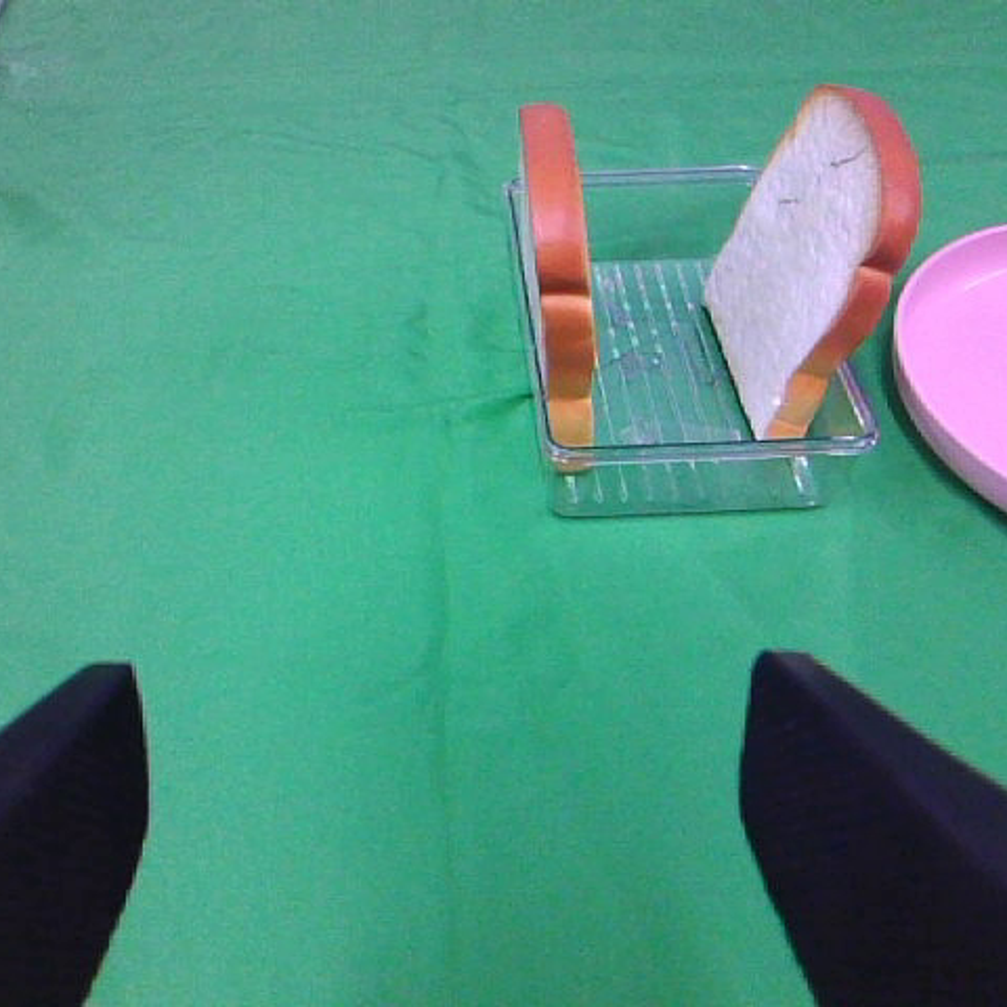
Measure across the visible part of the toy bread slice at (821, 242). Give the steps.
True size ≈ 13.6 cm
Edge pixels: (740, 397), (892, 109)
Apparent size = √((892 − 740)² + (397 − 109)²) = 326 px
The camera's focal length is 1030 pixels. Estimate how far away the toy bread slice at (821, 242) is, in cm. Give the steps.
Distance = focal length × true size / apparent size = 1030 × 13.6 / 326 = 43.0 cm
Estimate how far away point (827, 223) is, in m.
0.416
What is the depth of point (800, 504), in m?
0.449
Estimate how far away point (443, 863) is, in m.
0.353
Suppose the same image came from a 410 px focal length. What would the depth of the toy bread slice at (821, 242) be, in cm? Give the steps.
Distance = focal length × true size / apparent size = 410 × 13.6 / 326 = 17.1 cm
